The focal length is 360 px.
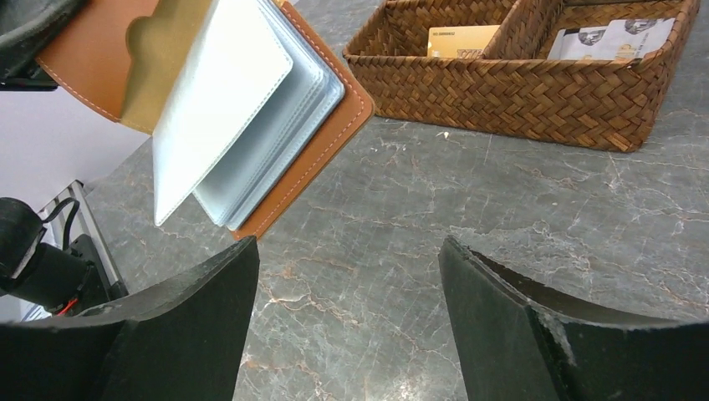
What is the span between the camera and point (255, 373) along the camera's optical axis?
283mm

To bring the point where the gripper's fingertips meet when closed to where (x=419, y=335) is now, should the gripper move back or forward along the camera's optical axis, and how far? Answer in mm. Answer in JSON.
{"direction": "forward", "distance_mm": 99}

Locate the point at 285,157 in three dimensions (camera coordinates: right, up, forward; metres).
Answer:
(-0.027, 0.018, 0.147)

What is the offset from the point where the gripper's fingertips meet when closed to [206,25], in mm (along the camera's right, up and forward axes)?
(-61, 93, 5)

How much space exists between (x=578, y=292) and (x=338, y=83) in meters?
0.200

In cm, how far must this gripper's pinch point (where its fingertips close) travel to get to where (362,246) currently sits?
16.4

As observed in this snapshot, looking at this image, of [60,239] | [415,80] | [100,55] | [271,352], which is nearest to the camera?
[100,55]

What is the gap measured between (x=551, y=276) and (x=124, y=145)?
2.460ft

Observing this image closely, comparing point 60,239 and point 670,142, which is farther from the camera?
point 60,239

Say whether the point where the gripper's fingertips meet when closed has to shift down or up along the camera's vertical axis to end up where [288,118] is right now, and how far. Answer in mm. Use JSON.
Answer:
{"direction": "up", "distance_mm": 48}

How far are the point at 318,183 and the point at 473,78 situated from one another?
0.597ft

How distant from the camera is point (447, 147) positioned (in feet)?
1.106

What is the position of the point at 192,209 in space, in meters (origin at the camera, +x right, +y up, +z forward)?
(-0.201, -0.010, 0.452)

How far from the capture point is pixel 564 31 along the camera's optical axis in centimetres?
35.5

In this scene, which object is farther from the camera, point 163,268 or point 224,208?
point 163,268

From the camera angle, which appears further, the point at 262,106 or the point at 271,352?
the point at 271,352

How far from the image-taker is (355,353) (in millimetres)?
259

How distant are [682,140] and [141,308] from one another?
0.334 metres

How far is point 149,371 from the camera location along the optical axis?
66mm

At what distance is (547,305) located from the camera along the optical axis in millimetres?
78

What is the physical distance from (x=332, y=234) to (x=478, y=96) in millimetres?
172

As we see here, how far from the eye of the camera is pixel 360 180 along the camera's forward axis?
35.9 centimetres

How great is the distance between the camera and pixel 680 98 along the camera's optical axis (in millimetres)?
271

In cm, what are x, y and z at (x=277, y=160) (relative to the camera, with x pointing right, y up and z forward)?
(-3.1, 1.7, 14.9)

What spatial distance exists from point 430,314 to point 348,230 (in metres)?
0.109

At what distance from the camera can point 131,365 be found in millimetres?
60

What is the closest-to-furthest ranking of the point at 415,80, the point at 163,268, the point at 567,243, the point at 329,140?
the point at 329,140 < the point at 567,243 < the point at 415,80 < the point at 163,268
